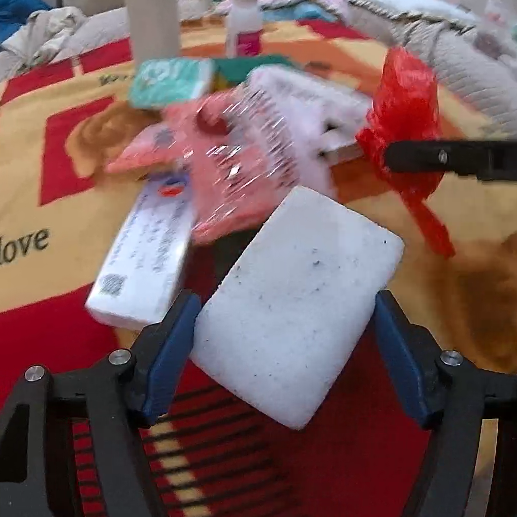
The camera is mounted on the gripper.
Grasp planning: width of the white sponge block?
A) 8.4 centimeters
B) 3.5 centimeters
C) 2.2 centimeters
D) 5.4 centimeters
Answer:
D
